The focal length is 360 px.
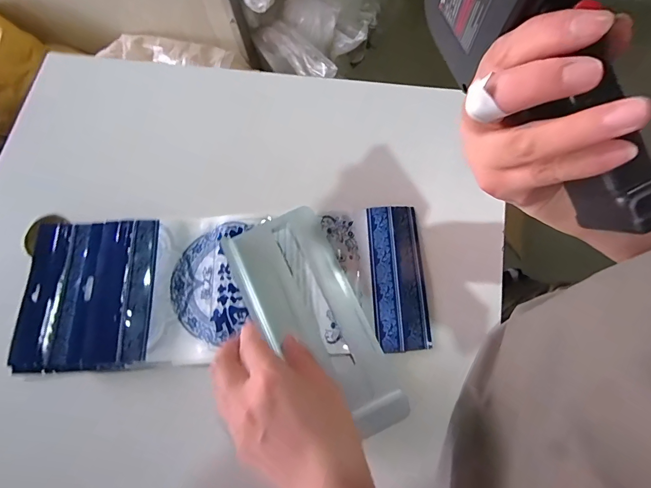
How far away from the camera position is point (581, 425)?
0.630ft

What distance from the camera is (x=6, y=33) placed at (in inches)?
40.00

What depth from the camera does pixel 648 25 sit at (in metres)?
1.217

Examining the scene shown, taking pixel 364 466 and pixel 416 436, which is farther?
pixel 416 436

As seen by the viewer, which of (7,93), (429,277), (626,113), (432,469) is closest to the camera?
(626,113)

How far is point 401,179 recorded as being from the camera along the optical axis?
39.8 cm

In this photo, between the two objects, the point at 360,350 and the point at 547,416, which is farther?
the point at 360,350

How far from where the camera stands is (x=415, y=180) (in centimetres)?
39.6

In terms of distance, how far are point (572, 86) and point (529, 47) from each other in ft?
0.100

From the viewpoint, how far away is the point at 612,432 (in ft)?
0.581

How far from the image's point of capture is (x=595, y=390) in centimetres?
19.6

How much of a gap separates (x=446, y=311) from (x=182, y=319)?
26.5 cm

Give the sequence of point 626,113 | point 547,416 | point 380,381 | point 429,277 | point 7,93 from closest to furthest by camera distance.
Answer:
point 626,113, point 547,416, point 380,381, point 429,277, point 7,93

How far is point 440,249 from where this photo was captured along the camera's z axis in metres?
0.371

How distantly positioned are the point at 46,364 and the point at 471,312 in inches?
16.10

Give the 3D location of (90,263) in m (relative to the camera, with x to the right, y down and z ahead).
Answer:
(-0.244, 0.021, 0.379)

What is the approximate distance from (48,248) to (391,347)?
1.215 ft

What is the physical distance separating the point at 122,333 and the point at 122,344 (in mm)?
11

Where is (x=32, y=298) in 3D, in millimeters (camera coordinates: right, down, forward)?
(-292, 56, 364)

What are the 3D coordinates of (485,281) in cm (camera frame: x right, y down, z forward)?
(16.2, 3.9, 35.6)

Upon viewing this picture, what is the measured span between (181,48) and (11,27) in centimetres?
46.5

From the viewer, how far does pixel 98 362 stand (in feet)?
1.141
